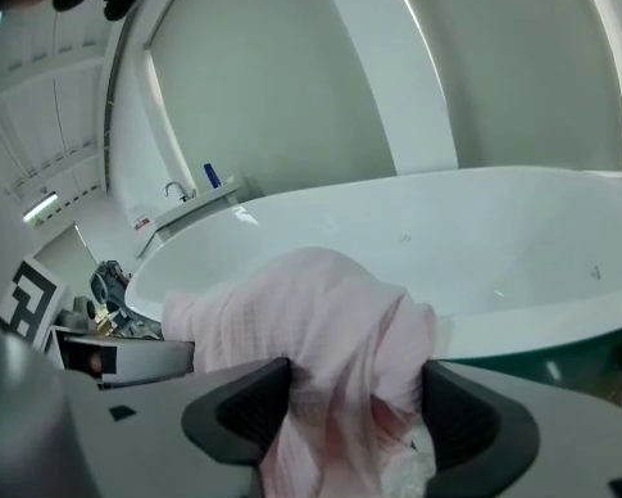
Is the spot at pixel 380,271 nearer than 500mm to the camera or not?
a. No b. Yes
a
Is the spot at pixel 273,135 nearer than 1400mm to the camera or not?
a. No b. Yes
b
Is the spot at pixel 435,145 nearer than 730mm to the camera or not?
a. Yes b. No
a
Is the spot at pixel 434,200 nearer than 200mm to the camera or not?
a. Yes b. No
b
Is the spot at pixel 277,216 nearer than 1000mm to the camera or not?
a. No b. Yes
b
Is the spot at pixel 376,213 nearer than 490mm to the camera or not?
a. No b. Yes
a
